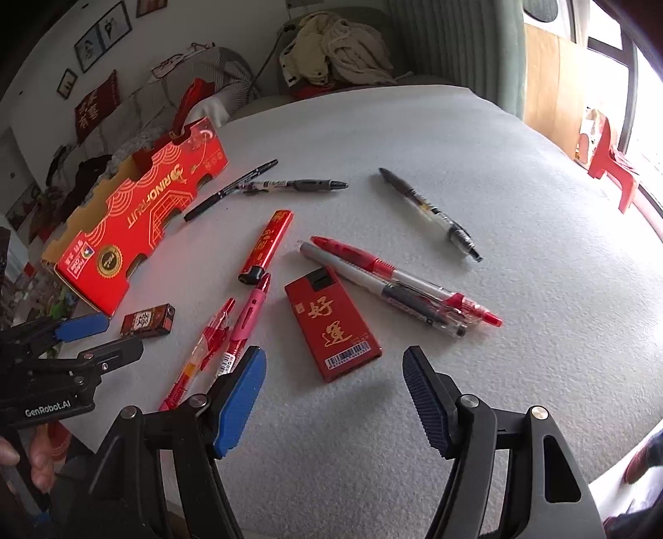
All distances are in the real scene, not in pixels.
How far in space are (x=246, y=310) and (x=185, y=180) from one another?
0.238 m

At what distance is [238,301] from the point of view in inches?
6.95

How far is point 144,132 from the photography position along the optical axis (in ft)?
3.722

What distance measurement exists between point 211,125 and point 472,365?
415 millimetres

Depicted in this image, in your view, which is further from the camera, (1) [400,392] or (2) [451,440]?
(1) [400,392]

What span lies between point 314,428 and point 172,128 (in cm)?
141.1

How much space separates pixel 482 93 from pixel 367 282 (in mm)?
973

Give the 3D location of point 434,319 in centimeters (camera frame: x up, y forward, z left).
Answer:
(-2.0, 13.3, -5.6)

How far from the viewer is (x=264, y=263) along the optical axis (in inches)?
7.32

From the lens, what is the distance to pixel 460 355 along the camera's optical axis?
12.4cm

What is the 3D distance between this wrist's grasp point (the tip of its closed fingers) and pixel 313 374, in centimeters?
1.9

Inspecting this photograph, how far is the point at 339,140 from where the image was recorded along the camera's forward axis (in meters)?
0.316

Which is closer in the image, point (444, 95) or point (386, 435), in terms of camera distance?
point (386, 435)

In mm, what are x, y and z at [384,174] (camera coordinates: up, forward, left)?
(106, 228, -48)

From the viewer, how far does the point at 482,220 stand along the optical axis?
180 millimetres

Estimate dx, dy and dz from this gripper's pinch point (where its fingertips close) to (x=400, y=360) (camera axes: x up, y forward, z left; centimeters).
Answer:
(-0.5, 0.1, -3.5)

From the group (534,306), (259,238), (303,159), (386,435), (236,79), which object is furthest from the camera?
(236,79)

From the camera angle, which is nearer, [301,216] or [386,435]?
[386,435]

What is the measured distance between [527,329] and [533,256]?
0.066 meters

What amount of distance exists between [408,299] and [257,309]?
0.096 m

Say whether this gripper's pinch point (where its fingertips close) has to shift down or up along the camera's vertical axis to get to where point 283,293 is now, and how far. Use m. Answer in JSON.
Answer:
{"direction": "up", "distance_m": 0.030}

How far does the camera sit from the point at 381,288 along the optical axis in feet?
0.499

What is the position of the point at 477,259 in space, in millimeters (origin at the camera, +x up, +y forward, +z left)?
(17, 153, -97)

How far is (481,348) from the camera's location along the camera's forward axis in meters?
0.123

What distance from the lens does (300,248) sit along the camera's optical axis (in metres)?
0.187

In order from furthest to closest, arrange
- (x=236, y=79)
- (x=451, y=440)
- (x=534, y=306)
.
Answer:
(x=236, y=79), (x=534, y=306), (x=451, y=440)

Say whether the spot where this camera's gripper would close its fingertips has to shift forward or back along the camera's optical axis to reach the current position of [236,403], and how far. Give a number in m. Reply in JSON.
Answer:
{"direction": "back", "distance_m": 0.048}
